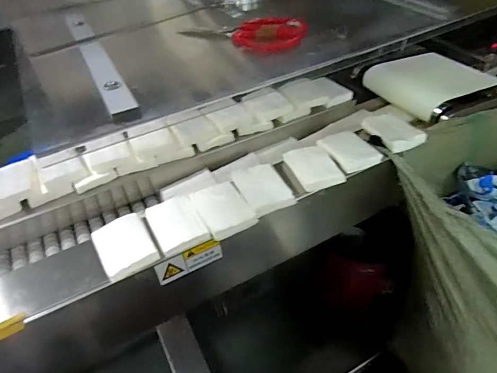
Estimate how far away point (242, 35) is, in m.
0.51
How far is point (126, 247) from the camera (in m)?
0.54
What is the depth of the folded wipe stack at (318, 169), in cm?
65.8
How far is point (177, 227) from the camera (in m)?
0.56
